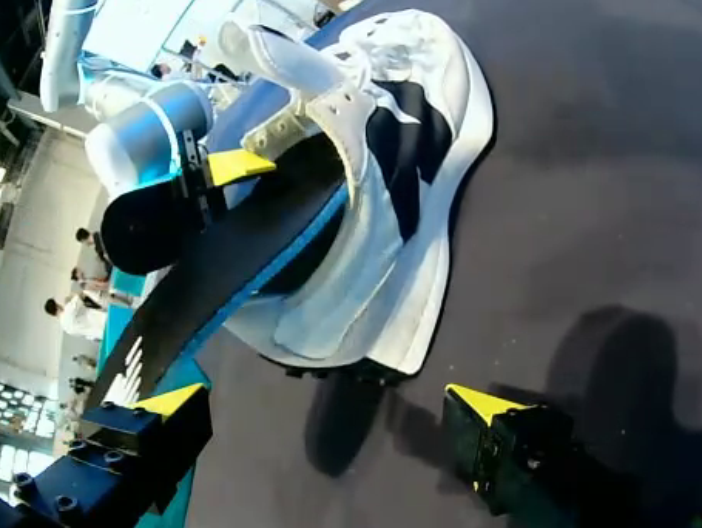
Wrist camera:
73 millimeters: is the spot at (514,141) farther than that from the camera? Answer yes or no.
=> yes
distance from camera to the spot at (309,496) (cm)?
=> 20.3 centimeters
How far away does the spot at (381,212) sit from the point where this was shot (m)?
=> 0.148 meters
